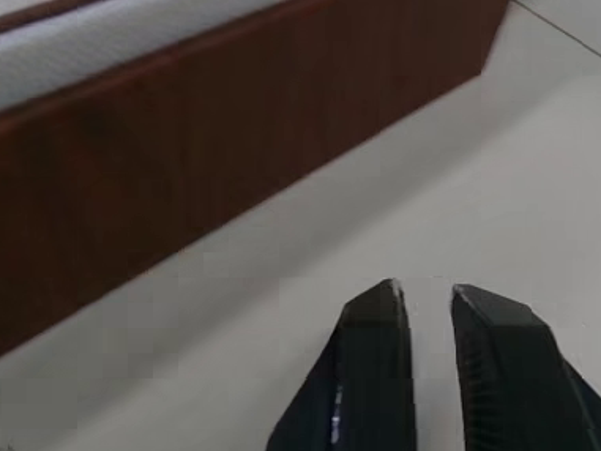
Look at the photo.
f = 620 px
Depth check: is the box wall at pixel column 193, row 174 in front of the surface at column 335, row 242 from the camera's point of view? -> yep
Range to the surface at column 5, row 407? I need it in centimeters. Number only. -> 11.6
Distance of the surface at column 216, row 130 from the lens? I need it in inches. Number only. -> 4.5
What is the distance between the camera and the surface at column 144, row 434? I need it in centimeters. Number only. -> 11.4
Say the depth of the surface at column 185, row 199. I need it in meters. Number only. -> 0.124
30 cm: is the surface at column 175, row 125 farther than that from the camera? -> nope
